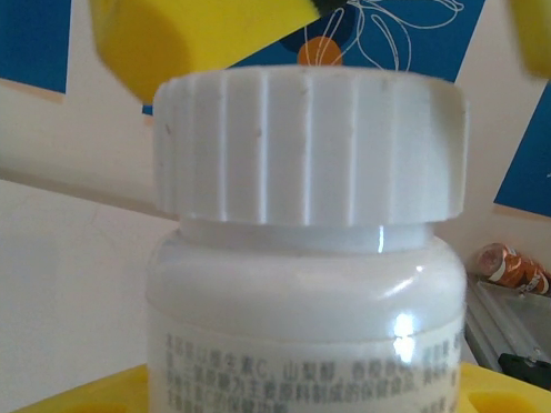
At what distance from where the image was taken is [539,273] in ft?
2.120

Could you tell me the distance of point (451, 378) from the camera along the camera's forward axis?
0.204ft

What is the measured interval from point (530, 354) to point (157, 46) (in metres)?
0.581

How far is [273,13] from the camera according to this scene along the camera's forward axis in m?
0.118

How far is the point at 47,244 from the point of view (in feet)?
1.640

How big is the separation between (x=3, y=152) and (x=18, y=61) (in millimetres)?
138

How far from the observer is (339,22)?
57.6 centimetres

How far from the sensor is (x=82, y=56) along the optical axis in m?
0.609

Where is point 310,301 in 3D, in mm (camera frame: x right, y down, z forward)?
(4, 12, 53)

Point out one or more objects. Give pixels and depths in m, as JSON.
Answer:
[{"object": "white bottle", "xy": [299, 323], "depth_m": 0.053}, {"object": "cap", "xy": [306, 145], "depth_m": 0.054}]

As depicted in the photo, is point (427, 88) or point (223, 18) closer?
point (427, 88)

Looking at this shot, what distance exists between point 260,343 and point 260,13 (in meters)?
0.091

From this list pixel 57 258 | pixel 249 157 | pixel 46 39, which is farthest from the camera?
pixel 46 39

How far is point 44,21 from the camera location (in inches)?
23.42

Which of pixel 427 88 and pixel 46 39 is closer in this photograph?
pixel 427 88

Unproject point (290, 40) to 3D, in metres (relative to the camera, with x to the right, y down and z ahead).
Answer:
(0.020, -0.223, 0.589)

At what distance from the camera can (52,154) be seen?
659 millimetres

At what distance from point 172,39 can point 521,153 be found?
0.650 m
